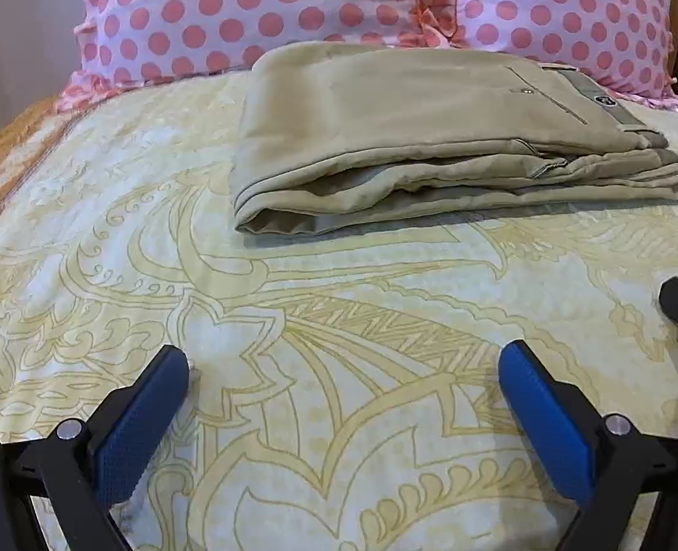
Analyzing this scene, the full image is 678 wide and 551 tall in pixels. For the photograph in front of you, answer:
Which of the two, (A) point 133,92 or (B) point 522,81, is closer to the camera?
(B) point 522,81

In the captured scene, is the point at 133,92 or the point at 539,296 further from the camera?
the point at 133,92

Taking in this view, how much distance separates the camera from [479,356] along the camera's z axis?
0.119 m

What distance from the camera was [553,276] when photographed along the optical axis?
0.470ft

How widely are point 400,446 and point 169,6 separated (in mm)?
459

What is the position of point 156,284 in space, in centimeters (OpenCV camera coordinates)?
(-7.6, 0.5, 14.3)

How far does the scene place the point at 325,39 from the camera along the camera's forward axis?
354mm

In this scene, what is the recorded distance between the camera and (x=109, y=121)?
0.285 meters

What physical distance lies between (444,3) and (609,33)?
0.778 feet

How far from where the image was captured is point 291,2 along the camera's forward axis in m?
0.327

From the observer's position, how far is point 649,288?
0.135m

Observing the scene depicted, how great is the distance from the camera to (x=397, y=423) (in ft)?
0.343

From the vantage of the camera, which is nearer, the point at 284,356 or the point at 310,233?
the point at 284,356

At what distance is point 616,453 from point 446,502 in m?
0.048

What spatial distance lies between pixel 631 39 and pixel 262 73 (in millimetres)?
499

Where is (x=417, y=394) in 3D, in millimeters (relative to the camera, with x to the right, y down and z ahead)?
(24, 37, 111)

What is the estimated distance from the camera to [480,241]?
159 mm

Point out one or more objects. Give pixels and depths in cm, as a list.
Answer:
- yellow patterned bed cover (285, 333): 12.8 cm
